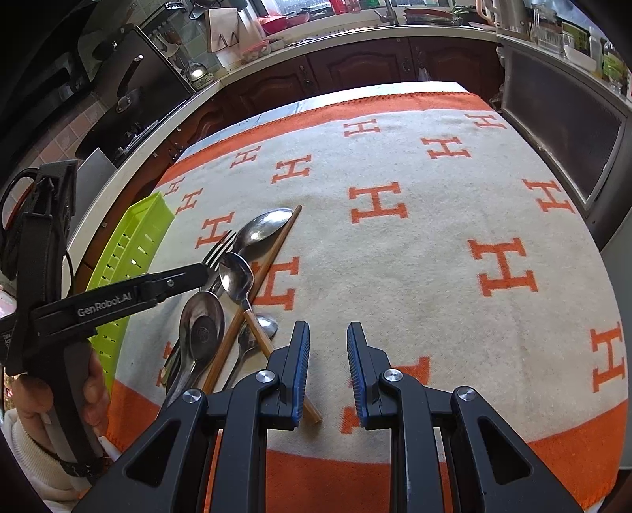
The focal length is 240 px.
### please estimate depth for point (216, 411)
63 millimeters

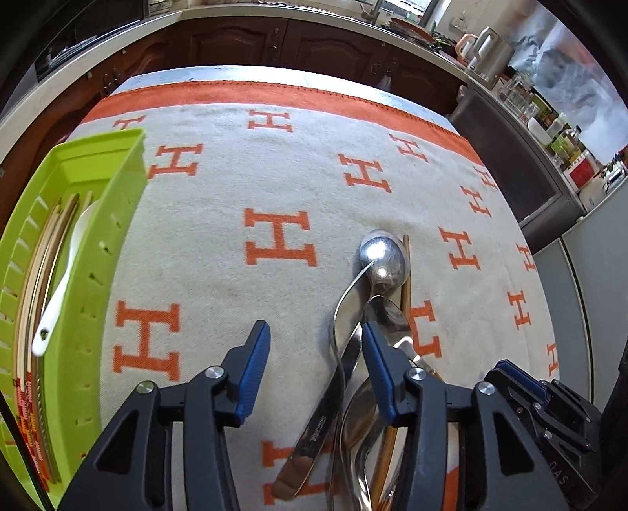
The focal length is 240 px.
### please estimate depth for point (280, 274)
150 millimeters

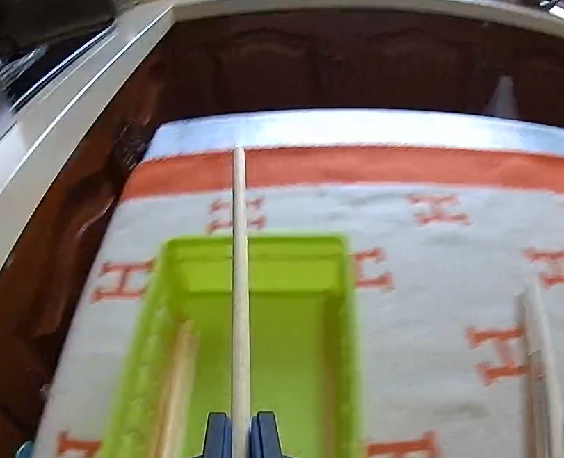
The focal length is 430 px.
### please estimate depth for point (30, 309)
300 millimeters

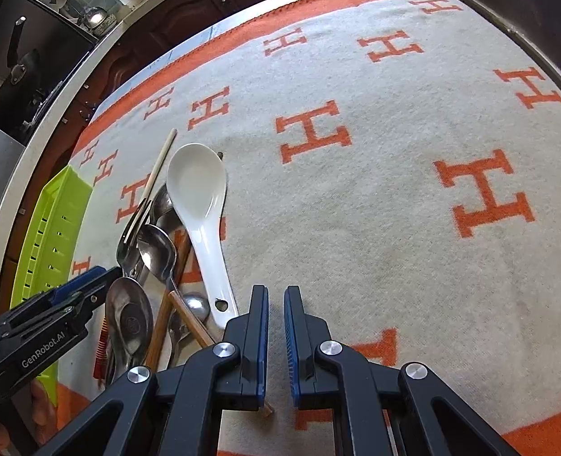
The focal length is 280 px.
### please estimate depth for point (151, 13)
624 millimeters

